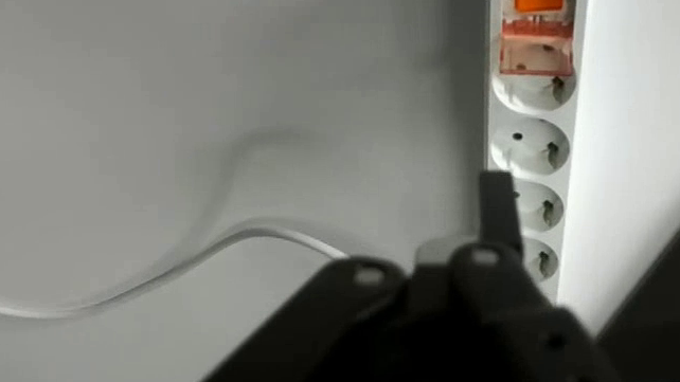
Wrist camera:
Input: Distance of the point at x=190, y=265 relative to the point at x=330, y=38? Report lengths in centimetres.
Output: 21.8
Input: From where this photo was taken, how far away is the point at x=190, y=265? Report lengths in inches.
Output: 22.2
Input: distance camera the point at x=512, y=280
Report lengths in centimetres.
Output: 11.8
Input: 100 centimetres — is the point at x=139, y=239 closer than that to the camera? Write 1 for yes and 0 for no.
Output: 1
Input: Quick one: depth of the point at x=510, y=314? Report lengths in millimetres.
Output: 103
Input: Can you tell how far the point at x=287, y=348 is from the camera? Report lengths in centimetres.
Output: 10.5
